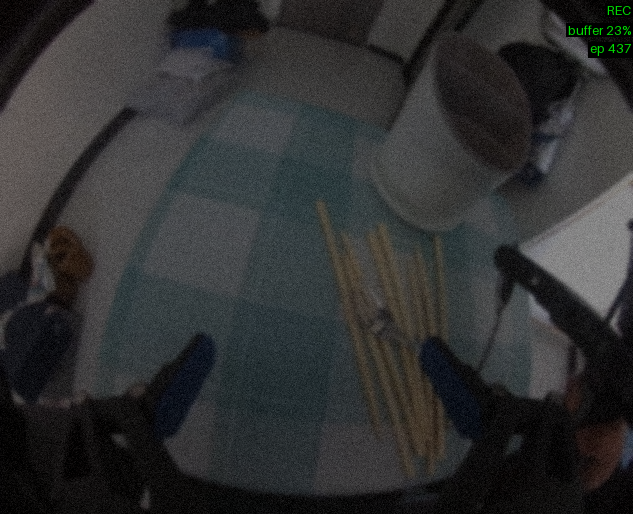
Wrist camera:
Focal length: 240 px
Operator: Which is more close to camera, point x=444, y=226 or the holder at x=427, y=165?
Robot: The holder at x=427, y=165.
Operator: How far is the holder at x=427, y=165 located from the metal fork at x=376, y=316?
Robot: Approximately 121 millimetres.
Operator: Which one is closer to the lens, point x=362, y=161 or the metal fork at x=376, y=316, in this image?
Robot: The metal fork at x=376, y=316.
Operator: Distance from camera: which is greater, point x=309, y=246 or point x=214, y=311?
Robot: Point x=309, y=246.
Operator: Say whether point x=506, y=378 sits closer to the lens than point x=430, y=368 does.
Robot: No.
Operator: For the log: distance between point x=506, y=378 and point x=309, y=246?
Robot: Approximately 256 millimetres.
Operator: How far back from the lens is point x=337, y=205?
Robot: Approximately 206 millimetres.
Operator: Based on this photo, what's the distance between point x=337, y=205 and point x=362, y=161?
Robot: Approximately 74 millimetres.
